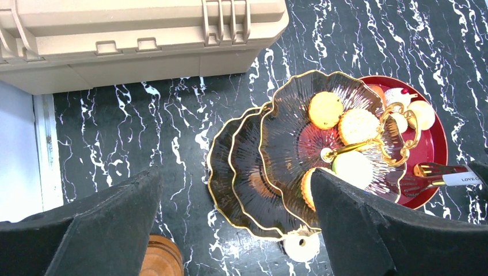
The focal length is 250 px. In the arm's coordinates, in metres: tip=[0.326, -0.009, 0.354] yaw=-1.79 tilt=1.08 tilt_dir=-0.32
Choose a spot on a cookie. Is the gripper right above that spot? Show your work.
Cookie: at (326, 107)
Going straight down, the gripper lands at: (203, 183)
Gap right in the picture ≈ 0.116 m
Gap up in the picture ≈ 0.077 m
Picture right, in the arm's axes = (cos(yaw), sin(yaw)) = (cos(-1.79), sin(-1.79)) = (-0.217, -0.976)
Picture up, in the arm's axes = (-sin(yaw), cos(yaw)) = (0.976, -0.217)
Move = gap right × picture right + gap up × picture up = 0.116 × (-0.217, -0.976) + 0.077 × (0.976, -0.217) = (0.050, -0.130) m
Target = tip + move = (0.326, -0.009) + (0.050, -0.130) = (0.376, -0.139) m
Length of the move = √(0.050² + (-0.130)²) = 0.139 m
Lined up (within 0.02 m)? 0.139 ≥ 0.02, so no
